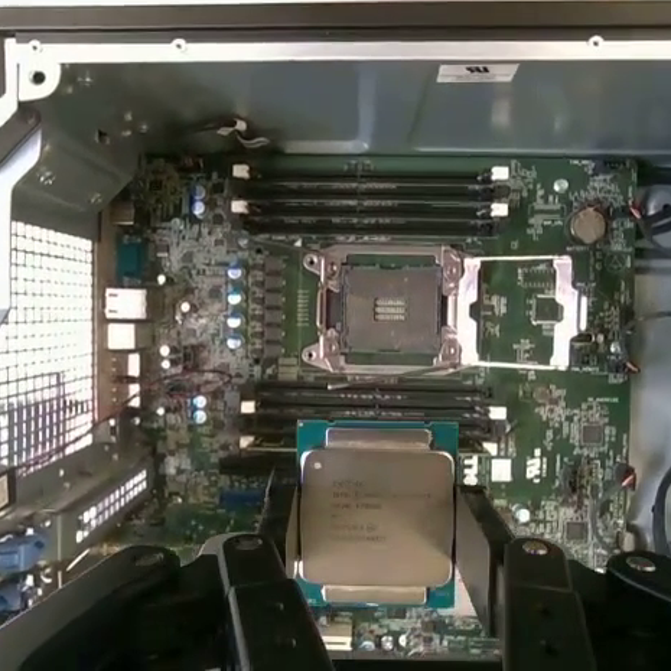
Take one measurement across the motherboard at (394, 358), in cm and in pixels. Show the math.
Physical size ≈ 28.7 cm
Opposite edges: (141, 354), (631, 363)
Size in pixels = √((631 − 141)² + (363 − 354)²) = 490 px
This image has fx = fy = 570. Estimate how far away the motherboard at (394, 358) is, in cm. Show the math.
Distance = focal length × physical size / size in pixels = 570 × 28.7 / 490 = 33.4 cm
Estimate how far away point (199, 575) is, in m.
0.107
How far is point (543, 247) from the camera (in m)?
0.334
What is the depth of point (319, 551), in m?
0.160
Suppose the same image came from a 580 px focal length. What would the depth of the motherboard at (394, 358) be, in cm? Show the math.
Distance = focal length × physical size / size in pixels = 580 × 28.7 / 490 = 34.0 cm
